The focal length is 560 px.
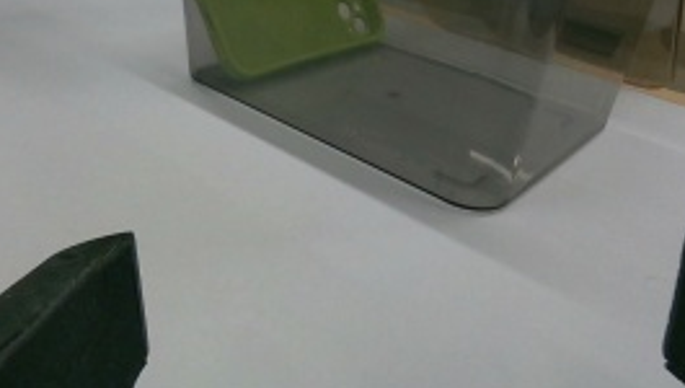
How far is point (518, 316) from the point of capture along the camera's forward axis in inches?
7.85

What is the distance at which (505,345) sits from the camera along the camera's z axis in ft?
0.616

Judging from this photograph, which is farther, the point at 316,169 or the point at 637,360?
the point at 316,169

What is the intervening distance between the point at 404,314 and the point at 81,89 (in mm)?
248

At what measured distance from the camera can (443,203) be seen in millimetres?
260

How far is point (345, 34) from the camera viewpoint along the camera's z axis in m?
0.259

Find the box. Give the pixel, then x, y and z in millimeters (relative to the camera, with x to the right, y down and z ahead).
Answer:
(430, 73), at (37, -50, 236)

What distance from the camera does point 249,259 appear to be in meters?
0.216

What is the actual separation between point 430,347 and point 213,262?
0.286ft

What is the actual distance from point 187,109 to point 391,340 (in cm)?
19.9

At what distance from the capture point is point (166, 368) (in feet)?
0.559

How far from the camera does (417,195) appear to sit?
26.4 centimetres

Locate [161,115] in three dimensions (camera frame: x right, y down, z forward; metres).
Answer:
(-0.100, -0.044, 0.317)

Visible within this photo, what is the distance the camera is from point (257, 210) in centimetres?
24.4

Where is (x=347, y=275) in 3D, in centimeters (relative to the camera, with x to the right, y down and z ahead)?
(0.2, 3.1, 21.3)

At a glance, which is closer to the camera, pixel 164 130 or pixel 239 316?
pixel 239 316

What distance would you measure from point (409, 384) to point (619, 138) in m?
0.238

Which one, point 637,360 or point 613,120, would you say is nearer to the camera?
point 637,360
